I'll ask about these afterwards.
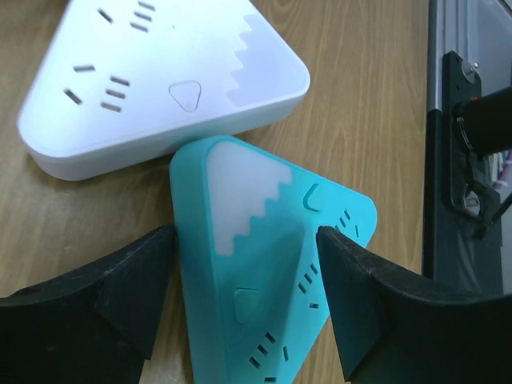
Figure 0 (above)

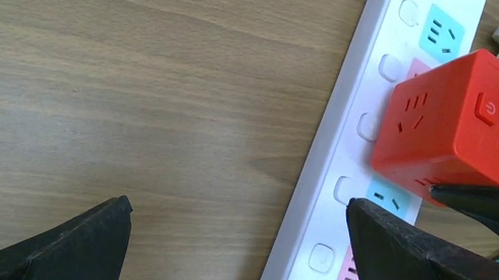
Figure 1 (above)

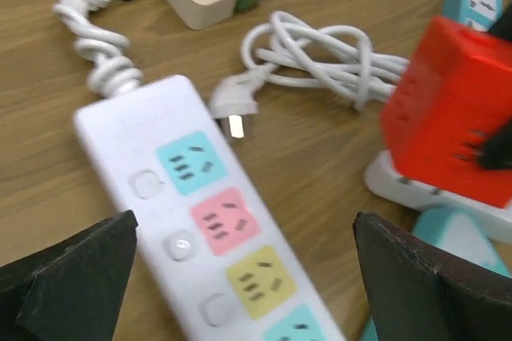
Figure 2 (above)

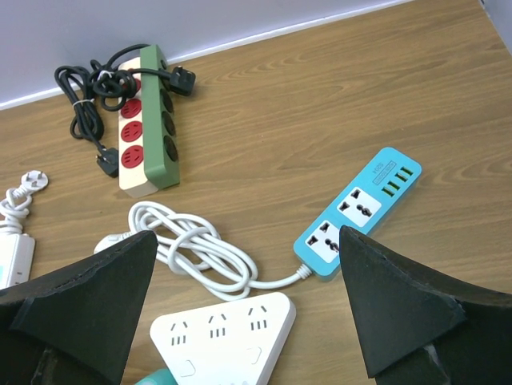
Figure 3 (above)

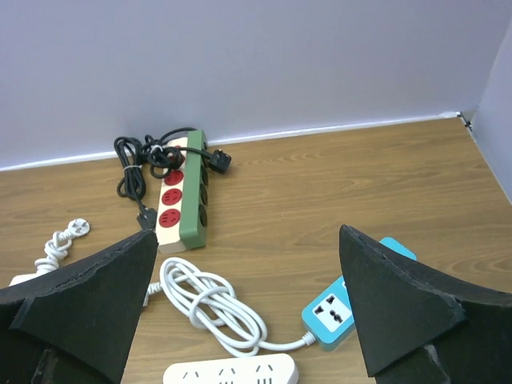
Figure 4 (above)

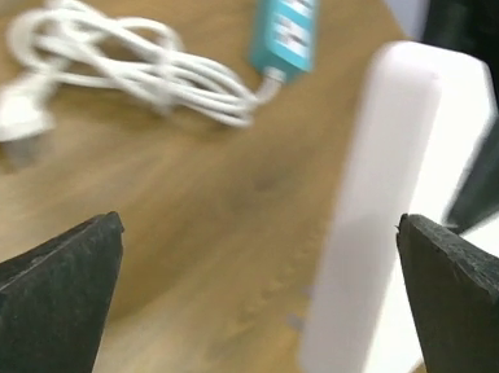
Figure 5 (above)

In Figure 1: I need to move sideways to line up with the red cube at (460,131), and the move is 9.7 cm to the right.
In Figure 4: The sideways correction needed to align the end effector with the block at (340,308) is 10.1 cm to the right.
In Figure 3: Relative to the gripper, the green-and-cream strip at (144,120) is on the left.
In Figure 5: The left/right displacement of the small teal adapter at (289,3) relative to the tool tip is 1.7 cm to the right.
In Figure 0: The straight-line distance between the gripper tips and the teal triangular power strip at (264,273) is 2.2 cm.
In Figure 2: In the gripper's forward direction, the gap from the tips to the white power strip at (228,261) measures 2.8 cm.
